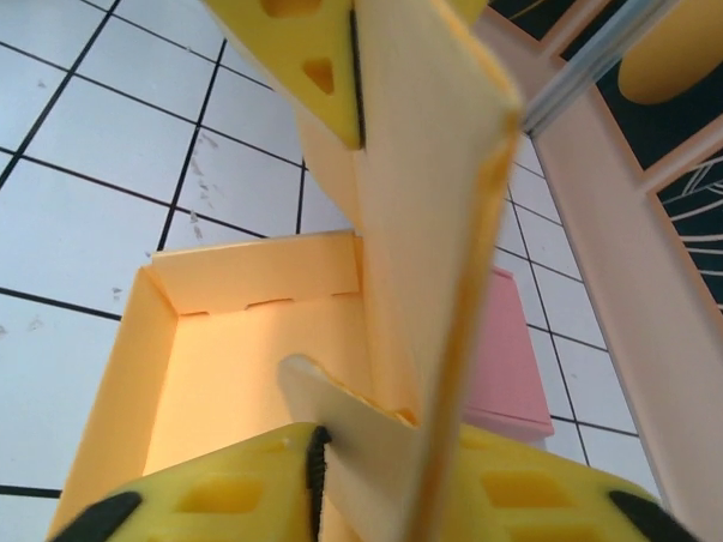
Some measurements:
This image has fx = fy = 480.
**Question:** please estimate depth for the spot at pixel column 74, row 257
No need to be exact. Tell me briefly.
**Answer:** 29 cm or so.

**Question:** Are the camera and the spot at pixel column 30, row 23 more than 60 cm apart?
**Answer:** no

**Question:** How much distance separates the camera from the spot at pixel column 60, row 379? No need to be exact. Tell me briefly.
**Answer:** Estimated at 25 cm.

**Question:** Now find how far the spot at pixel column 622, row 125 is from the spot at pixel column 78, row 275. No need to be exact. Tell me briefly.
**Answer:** Around 72 cm.

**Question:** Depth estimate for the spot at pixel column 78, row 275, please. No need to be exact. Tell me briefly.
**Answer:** Close to 29 cm.

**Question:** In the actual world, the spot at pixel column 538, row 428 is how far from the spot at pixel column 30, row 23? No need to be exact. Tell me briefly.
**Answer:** Around 51 cm.

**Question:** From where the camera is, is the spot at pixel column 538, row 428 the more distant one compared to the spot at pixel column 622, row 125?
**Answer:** no

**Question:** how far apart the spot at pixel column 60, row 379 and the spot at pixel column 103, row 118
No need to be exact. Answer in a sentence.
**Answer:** My estimate is 21 cm.

